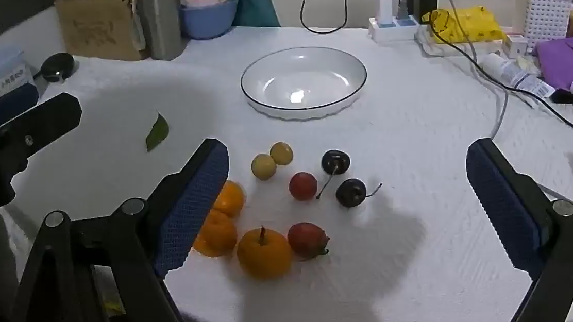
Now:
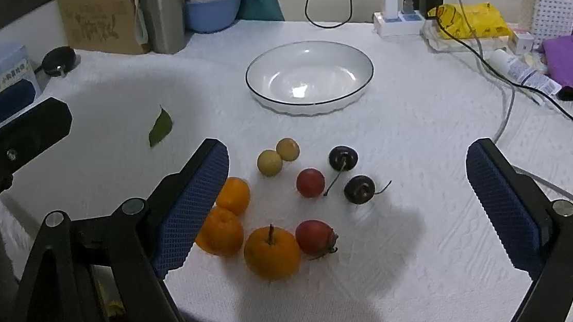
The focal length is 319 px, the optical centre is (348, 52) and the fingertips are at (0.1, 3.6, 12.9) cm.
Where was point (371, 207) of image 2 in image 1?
[362, 209]
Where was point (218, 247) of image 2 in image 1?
[211, 248]
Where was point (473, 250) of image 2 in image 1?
[464, 251]
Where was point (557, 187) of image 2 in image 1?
[548, 189]
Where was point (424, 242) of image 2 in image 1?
[414, 243]
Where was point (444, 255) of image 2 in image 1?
[435, 255]
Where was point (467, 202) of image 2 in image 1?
[459, 203]
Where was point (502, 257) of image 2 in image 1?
[497, 258]
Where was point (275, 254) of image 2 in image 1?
[266, 254]
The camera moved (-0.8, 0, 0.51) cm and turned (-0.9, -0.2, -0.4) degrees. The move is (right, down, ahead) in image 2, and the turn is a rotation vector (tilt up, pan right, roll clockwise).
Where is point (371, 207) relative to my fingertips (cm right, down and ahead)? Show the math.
Match in image 1: (362, 209)
Lens distortion: too large to triangulate
Estimated depth ≈ 27.0 cm
Right of the camera ≈ 2.1 cm
Down from the camera ≈ 14.4 cm
From the fingertips = (right, down, depth) - fingertips = (2.1, 14.4, 27.0) - (0.1, 3.6, 12.9) = (2.0, 10.8, 14.1) cm
Would the fingertips close on that exact spot? no
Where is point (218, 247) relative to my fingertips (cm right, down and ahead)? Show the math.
Match in image 1: (211, 248)
Lens distortion: too large to triangulate
Estimated depth ≈ 20.5 cm
Right of the camera ≈ -10.5 cm
Down from the camera ≈ 15.7 cm
From the fingertips = (right, down, depth) - fingertips = (-10.5, 15.7, 20.5) - (0.1, 3.6, 12.9) = (-10.6, 12.1, 7.6) cm
Would the fingertips close on that exact spot? no
